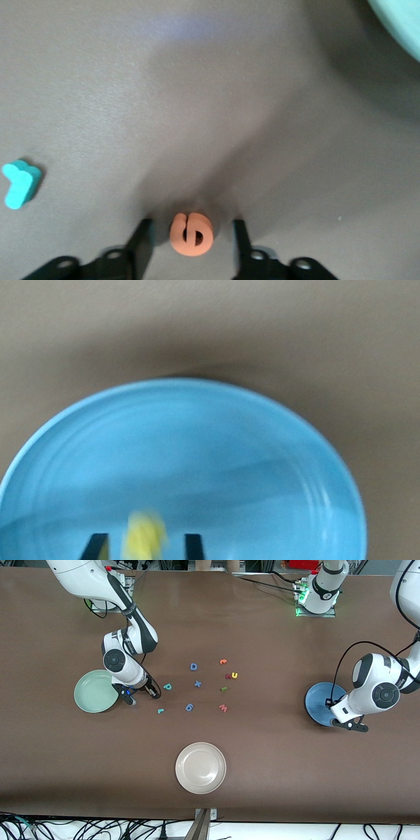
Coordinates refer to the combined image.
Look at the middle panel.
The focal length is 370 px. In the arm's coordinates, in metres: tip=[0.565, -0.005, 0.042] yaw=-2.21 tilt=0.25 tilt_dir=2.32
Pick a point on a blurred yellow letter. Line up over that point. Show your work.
Blurred yellow letter: at (145, 544)
Spot straight below the gripper: (153, 501)
Offset right in the image ≈ -0.005 m
Offset up in the image ≈ -0.025 m
Image right, in the arm's axes = (cos(yaw), sin(yaw)) = (cos(-2.21), sin(-2.21)) = (-0.597, -0.803)
Image up, in the arm's axes = (-sin(yaw), cos(yaw)) = (0.803, -0.597)
Move = offset right · image right + offset up · image up = -0.005 · (-0.597, -0.803) + (-0.025) · (0.803, -0.597) = (-0.017, 0.019) m
Target = tip + move = (0.565, -0.005) + (-0.017, 0.019) = (0.548, 0.014) m
Length of the move = √((-0.017)² + 0.019²) = 0.025 m
Lined up already (within 0.02 m)? 0.025 ≥ 0.02, so no
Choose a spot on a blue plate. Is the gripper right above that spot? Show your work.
Blue plate: at (241, 459)
Spot straight below the gripper: (153, 501)
Offset right in the image ≈ 0.048 m
Offset up in the image ≈ 0.027 m
Image right, in the arm's axes = (cos(yaw), sin(yaw)) = (cos(-2.21), sin(-2.21)) = (-0.597, -0.803)
Image up, in the arm's axes = (-sin(yaw), cos(yaw)) = (0.803, -0.597)
Move = offset right · image right + offset up · image up = 0.048 · (-0.597, -0.803) + 0.027 · (0.803, -0.597) = (-0.007, -0.055) m
Target = tip + move = (0.565, -0.005) + (-0.007, -0.055) = (0.558, -0.060) m
Length of the move = √((-0.007)² + (-0.055)²) = 0.055 m
Lined up (within 0.02 m)? 0.055 ≥ 0.02, so no
